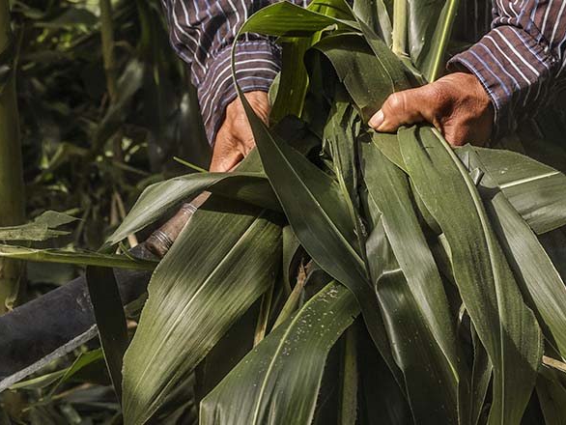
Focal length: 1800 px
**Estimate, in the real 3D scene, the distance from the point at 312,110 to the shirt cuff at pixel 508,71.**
0.17 m

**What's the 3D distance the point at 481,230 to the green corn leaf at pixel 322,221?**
0.12 m

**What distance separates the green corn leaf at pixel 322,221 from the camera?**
1.38 m

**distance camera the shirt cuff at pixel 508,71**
1.47 m

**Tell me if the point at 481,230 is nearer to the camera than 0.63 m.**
no

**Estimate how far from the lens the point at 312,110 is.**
1.51 m

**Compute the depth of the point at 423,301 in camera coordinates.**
1.33 m

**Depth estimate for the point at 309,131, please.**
1.51 m

